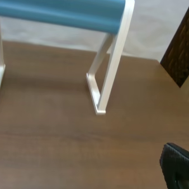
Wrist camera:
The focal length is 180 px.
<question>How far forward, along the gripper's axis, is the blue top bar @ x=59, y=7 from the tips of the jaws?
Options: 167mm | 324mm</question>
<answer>324mm</answer>
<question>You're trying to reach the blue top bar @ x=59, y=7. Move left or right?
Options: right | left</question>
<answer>left</answer>
